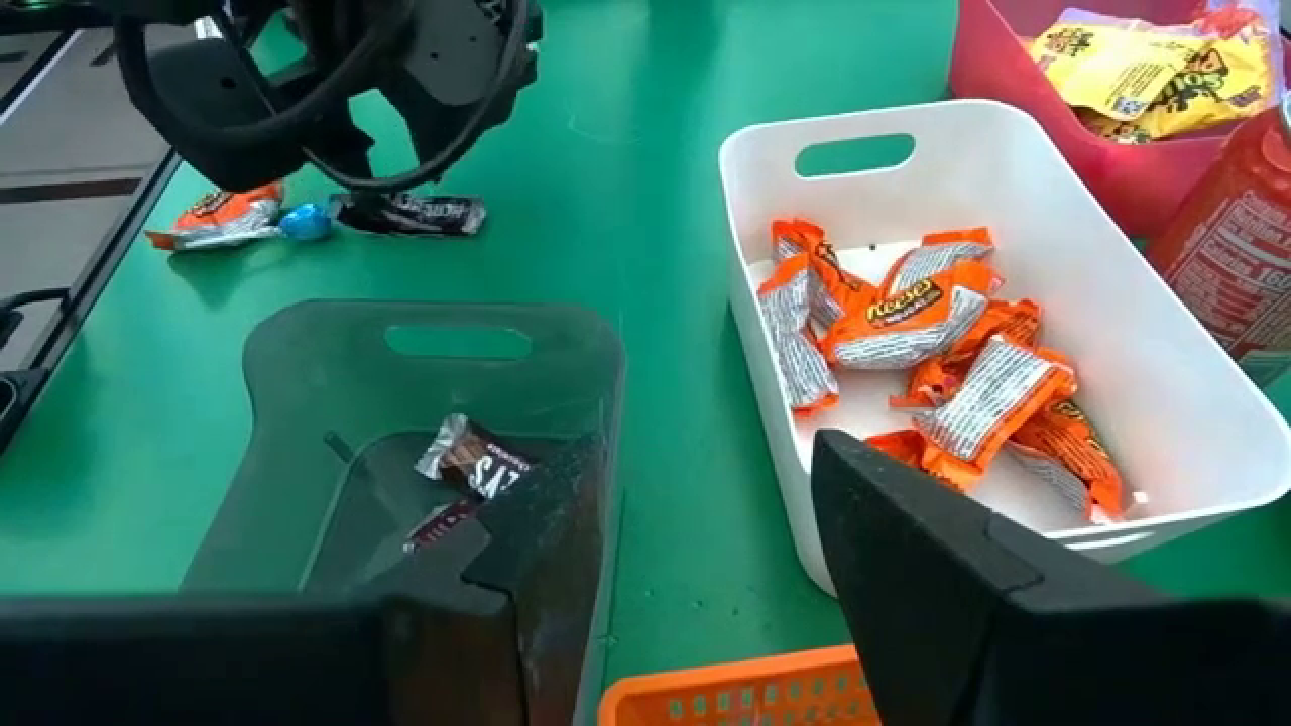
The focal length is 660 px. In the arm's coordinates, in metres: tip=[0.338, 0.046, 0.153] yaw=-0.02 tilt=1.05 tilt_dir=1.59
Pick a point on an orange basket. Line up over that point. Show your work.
Orange basket: at (795, 688)
Going straight down, the gripper lands at: (707, 693)
Offset right in the picture ≈ 0.025 m
Offset up in the picture ≈ -0.008 m
Picture right, in the arm's axes = (cos(yaw), sin(yaw)) = (cos(-0.02), sin(-0.02)) = (1.000, -0.020)
Picture up, in the arm's axes = (-sin(yaw), cos(yaw)) = (0.020, 1.000)
Move = offset right × picture right + offset up × picture up = 0.025 × (1.000, -0.020) + (-0.008) × (0.020, 1.000) = (0.025, -0.009) m
New position = tip + move = (0.338, 0.046) + (0.025, -0.009) = (0.363, 0.037) m
Distance to move = √(0.025² + (-0.009)²) = 0.027 m
Lined up before moving (within 0.02 m)? 0.027 ≥ 0.02, so no
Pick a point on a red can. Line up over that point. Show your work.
Red can: at (1221, 251)
Going straight down, the gripper lands at: (707, 693)
Offset right in the picture ≈ 0.187 m
Offset up in the picture ≈ 0.119 m
Picture right, in the arm's axes = (cos(yaw), sin(yaw)) = (cos(-0.02), sin(-0.02)) = (1.000, -0.020)
Picture up, in the arm's axes = (-sin(yaw), cos(yaw)) = (0.020, 1.000)
Move = offset right × picture right + offset up × picture up = 0.187 × (1.000, -0.020) + 0.119 × (0.020, 1.000) = (0.189, 0.115) m
New position = tip + move = (0.338, 0.046) + (0.189, 0.115) = (0.527, 0.161) m
Distance to move = √(0.189² + 0.115²) = 0.221 m
Lined up before moving (within 0.02 m)? 0.221 ≥ 0.02, so no
